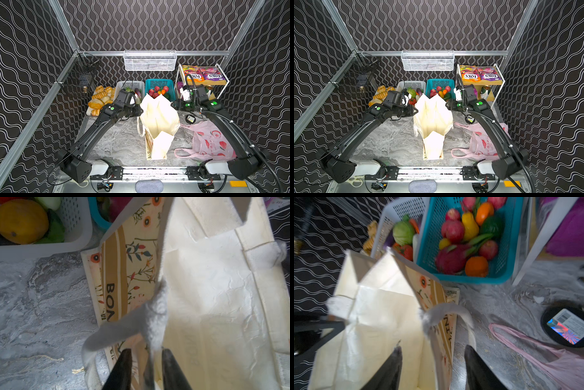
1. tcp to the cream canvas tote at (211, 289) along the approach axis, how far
Looks like 5.9 inches.
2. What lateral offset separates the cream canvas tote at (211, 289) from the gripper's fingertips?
4.5 inches to the right, roughly.
